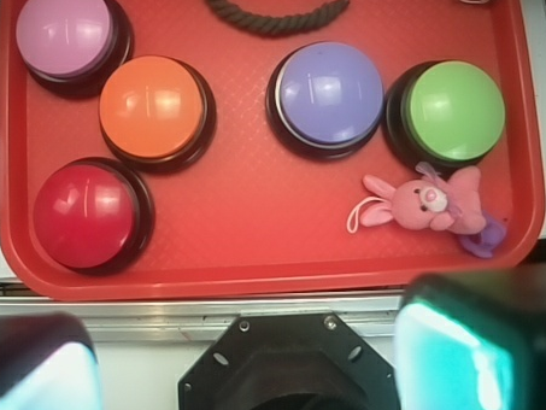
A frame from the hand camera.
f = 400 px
With x increasing toward the image's left edge, which of the green button at (x=457, y=110) or the lavender-blue button at (x=332, y=92) has the smaller x? The green button.
Seen by the camera, which item is not farther left, the lavender-blue button at (x=332, y=92) or the green button at (x=457, y=110)? The green button.
